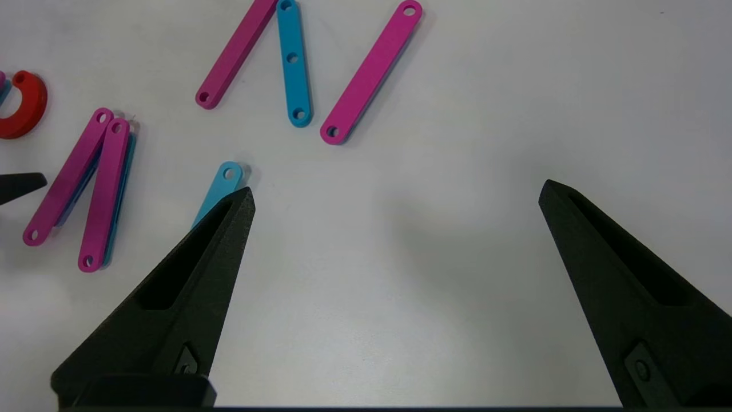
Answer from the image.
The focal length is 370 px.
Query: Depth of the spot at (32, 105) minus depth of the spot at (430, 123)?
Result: The front-to-back separation from the spot at (430, 123) back to the spot at (32, 105) is 5.8 cm.
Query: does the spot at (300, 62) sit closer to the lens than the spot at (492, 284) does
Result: No
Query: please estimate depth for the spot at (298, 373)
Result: In camera coordinates, the spot at (298, 373) has a depth of 25.8 cm.
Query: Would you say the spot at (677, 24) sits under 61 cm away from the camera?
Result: Yes
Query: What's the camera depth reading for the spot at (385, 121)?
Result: The spot at (385, 121) appears at a camera distance of 28.5 cm.
